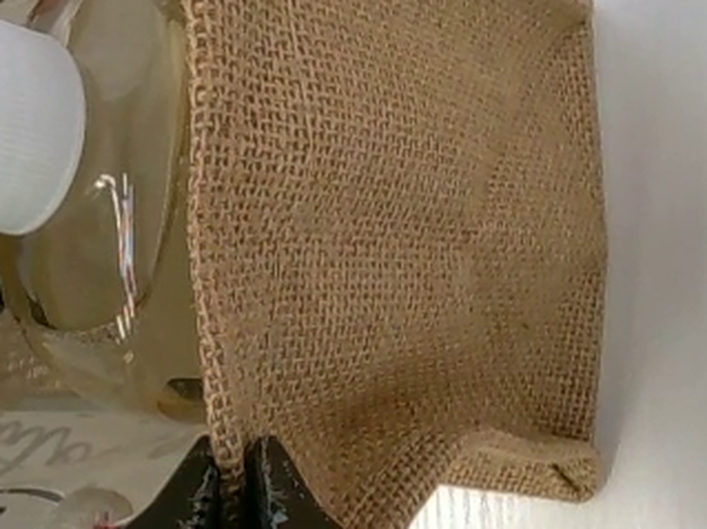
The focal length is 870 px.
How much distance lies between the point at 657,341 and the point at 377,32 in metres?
0.119

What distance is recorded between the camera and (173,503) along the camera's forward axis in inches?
4.22

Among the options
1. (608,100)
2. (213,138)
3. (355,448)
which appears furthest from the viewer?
(608,100)

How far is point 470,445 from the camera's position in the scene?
0.567 ft

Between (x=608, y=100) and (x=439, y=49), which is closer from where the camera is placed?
(x=439, y=49)

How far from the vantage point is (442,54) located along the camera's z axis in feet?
0.593

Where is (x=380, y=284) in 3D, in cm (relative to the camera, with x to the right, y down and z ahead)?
(0.4, 0.4, 15.3)

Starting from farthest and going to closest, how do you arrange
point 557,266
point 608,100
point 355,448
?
point 608,100, point 557,266, point 355,448

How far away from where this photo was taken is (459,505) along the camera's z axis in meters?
0.257

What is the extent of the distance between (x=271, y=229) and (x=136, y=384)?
3.6 cm

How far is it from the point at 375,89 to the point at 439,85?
2.5cm

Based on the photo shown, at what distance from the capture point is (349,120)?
148mm

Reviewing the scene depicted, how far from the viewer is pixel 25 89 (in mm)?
114

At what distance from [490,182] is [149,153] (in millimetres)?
88

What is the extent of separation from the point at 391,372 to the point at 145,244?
0.168 ft

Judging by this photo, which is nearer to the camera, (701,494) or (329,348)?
(329,348)

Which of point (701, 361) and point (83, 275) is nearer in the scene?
point (83, 275)

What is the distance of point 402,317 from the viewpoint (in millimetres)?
158

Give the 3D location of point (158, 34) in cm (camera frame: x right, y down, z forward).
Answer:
(-3.0, -3.6, 13.5)

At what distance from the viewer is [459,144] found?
0.595ft

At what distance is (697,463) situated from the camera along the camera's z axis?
0.222m

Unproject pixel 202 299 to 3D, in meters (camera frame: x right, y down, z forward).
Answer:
(-0.021, 0.005, 0.119)

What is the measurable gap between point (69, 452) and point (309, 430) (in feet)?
0.237
